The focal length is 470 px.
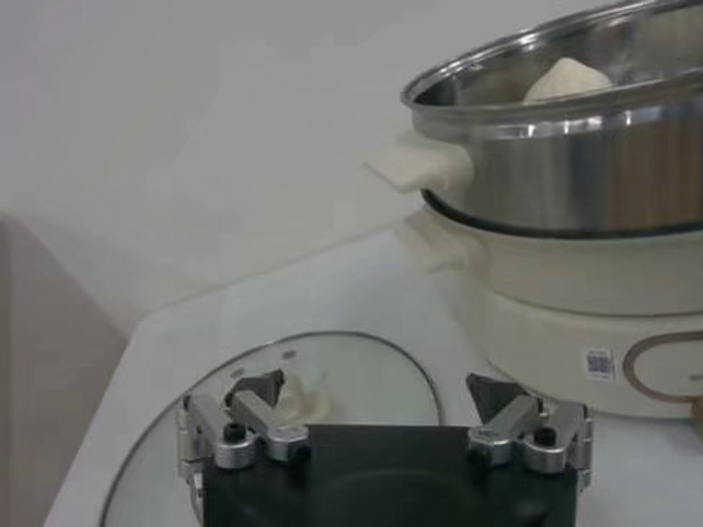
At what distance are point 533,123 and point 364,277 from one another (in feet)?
1.201

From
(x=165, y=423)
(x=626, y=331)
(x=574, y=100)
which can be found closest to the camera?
(x=574, y=100)

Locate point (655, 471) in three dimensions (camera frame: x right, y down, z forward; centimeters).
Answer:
(18.6, 12.8, 28.3)

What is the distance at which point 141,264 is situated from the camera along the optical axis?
651 mm

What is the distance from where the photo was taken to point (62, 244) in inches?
24.50

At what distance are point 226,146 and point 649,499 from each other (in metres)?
0.546

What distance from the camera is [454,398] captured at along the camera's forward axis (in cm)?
38.1

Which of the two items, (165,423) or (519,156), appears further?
(165,423)

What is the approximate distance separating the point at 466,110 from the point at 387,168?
0.063 meters

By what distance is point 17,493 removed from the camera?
2.596 ft

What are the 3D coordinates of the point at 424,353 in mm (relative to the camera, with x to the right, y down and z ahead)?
(68, 83, 437)

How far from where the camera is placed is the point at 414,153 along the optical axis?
0.987 feet

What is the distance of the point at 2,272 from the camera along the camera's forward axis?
62.7cm

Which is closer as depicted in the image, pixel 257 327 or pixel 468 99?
pixel 468 99

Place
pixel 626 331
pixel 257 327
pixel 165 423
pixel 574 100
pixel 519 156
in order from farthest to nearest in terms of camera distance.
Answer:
pixel 257 327
pixel 165 423
pixel 626 331
pixel 519 156
pixel 574 100

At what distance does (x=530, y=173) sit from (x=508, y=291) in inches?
3.76

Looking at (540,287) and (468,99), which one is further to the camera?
(468,99)

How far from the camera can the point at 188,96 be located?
1.851 ft

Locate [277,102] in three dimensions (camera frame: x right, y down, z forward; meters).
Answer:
(-0.092, -0.198, 0.582)

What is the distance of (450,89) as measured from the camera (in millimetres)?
396

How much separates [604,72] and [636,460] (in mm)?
314

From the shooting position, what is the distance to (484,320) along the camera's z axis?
36.3 cm

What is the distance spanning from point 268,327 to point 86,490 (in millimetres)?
231
